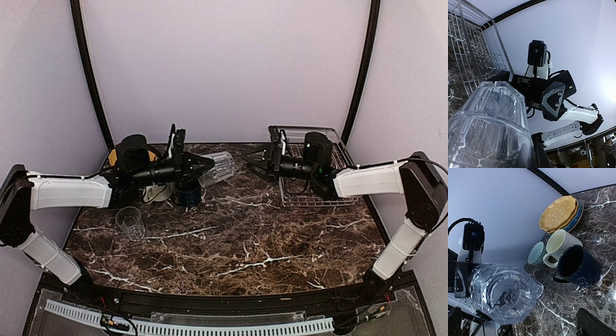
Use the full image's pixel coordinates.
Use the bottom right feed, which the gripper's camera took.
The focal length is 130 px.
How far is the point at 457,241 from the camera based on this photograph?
2.128 ft

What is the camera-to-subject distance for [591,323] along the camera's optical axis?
74mm

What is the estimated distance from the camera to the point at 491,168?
61.5 centimetres

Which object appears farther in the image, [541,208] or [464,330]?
[464,330]

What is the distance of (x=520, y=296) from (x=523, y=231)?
64.0cm

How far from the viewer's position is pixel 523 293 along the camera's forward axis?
0.441ft

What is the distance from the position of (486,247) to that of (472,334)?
722 millimetres

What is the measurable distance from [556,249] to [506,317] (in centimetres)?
29.4

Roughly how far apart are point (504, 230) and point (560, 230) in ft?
1.26

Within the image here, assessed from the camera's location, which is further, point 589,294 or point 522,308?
point 589,294

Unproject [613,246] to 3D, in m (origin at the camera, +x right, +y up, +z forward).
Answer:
(0.220, 0.015, 0.316)

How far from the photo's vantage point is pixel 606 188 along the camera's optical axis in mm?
440

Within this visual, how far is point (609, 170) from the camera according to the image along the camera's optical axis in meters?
0.38

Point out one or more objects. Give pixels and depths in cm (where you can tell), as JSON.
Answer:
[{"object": "greenish bowl", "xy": [535, 253], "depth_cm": 60.5}, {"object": "navy mug", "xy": [580, 266]}, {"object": "cream mug", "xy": [562, 245], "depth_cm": 38.3}]

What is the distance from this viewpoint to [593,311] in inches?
10.75

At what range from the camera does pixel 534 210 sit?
74.4 cm

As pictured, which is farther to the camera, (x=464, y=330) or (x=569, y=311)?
(x=464, y=330)

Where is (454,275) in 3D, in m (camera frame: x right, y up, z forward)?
(-0.147, -0.047, 0.221)
